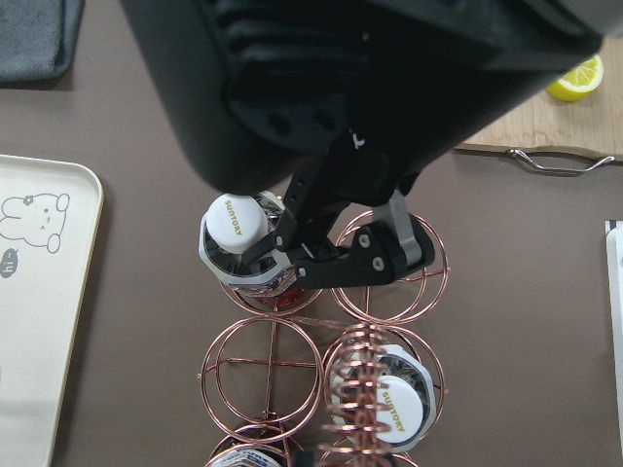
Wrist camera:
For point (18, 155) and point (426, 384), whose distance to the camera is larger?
Point (18, 155)
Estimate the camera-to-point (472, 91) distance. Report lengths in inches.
4.7 inches
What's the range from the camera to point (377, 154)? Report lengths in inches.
6.3 inches
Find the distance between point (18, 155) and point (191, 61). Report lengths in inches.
17.9 inches
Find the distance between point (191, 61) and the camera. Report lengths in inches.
3.5 inches
